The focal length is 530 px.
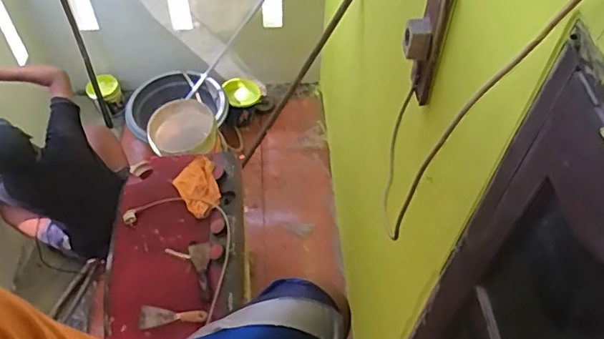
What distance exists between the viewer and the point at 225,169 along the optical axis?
1.862 m

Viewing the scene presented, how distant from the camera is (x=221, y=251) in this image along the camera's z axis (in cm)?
168.4

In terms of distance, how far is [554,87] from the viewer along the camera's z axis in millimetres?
661

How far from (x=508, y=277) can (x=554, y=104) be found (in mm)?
305

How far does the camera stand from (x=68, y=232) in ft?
7.424

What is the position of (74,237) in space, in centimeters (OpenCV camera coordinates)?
(-97.3, 29.2, 226.5)

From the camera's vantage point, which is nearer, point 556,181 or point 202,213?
point 556,181

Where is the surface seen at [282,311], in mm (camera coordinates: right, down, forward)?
(-26, 189, 705)

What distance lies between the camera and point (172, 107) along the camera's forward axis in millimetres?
2532

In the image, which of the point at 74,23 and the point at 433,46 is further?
the point at 74,23

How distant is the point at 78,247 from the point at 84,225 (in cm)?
12.1

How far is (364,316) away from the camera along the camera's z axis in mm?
2429

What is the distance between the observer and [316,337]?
71.4 centimetres

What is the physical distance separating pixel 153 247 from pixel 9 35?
148.3cm

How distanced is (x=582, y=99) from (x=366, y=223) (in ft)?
6.615

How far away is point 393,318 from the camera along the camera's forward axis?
90.90 inches

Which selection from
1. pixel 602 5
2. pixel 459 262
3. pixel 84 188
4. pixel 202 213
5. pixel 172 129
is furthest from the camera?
pixel 172 129

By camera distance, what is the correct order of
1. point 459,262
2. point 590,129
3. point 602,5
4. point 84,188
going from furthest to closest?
1. point 84,188
2. point 459,262
3. point 590,129
4. point 602,5

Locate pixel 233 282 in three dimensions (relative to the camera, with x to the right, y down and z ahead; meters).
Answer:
(-0.209, 0.345, 1.625)

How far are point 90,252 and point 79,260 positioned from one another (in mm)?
54

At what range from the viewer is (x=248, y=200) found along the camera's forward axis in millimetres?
2896

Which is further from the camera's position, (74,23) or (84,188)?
(74,23)

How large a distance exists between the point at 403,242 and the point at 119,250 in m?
1.203
